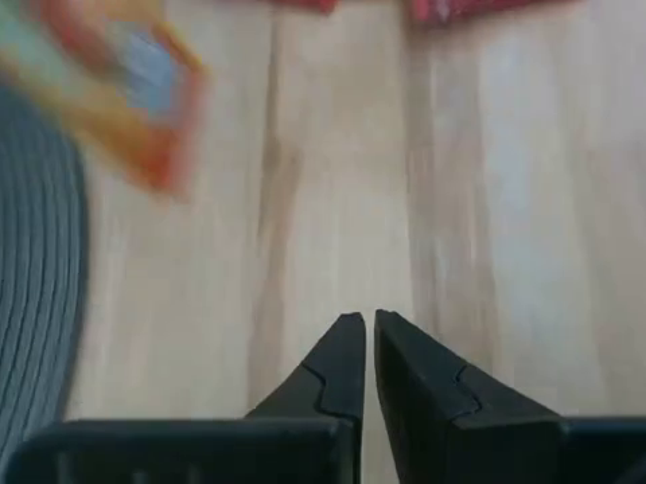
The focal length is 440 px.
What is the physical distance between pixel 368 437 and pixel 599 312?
0.222ft

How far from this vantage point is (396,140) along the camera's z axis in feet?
0.448

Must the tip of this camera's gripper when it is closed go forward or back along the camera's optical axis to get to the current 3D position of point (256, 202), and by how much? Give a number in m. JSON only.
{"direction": "forward", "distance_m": 0.030}

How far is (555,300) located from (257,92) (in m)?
0.114

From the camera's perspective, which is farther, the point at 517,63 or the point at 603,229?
the point at 517,63

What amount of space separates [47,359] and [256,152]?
0.304ft

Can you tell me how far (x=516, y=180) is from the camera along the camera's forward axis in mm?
126

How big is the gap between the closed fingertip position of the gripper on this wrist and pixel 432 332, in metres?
0.021

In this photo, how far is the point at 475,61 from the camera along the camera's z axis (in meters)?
0.141

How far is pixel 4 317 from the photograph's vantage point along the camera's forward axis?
0.143 meters

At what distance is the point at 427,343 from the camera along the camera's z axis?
84mm

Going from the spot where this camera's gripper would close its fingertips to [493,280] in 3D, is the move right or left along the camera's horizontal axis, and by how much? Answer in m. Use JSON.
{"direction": "right", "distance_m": 0.036}

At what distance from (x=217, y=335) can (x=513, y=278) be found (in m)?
0.085

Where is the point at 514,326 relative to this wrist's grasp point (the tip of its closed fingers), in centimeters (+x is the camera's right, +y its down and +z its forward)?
(4.0, 0.2, 0.4)

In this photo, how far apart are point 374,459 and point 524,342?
0.049 m

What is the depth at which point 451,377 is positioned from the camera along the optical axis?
70 millimetres

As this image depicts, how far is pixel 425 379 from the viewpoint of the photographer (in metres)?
0.069

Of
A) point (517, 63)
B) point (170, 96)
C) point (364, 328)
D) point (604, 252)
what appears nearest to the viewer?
point (364, 328)

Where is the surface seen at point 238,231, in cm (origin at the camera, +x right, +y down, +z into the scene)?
(-2.6, -0.3, 13.7)

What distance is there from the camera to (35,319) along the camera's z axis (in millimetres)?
139

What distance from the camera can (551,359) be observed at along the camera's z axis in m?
0.109

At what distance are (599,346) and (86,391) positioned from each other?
14.3 cm

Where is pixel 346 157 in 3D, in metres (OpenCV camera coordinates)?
(0.007, -0.026, 0.137)

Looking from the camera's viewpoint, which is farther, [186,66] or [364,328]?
[186,66]

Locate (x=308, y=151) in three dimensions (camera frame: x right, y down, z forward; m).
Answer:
(-0.005, -0.029, 0.140)

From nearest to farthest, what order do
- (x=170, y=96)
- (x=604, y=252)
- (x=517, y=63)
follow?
(x=604, y=252)
(x=517, y=63)
(x=170, y=96)
